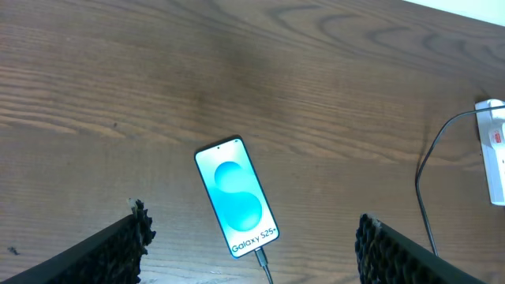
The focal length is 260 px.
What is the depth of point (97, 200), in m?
0.333
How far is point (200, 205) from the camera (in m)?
0.362
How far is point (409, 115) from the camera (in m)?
0.480
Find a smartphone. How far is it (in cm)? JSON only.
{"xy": [242, 211], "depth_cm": 36.4}
